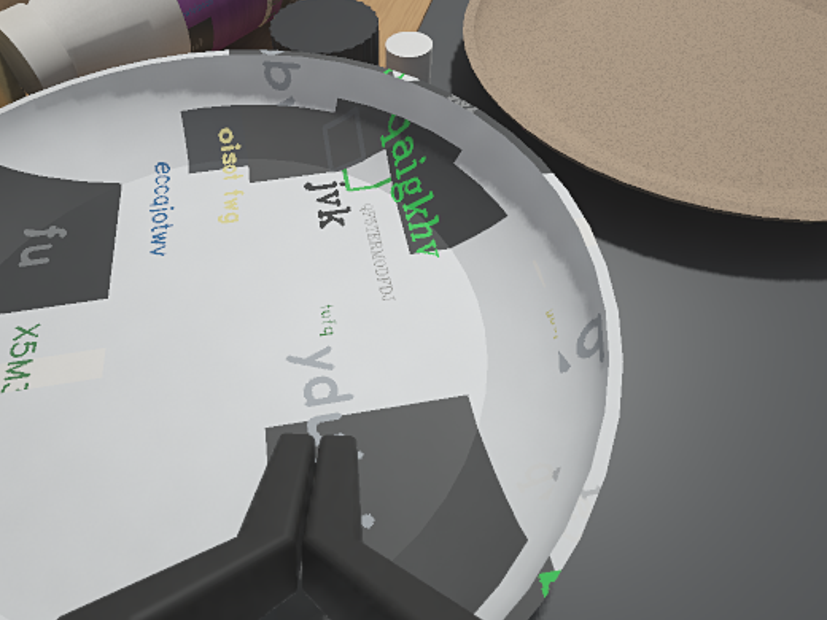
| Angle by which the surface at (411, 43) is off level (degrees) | 0 degrees |
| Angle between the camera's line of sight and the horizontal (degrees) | 54 degrees |
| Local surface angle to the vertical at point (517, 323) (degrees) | 56 degrees |
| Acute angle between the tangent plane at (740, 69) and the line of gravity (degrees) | 90 degrees |
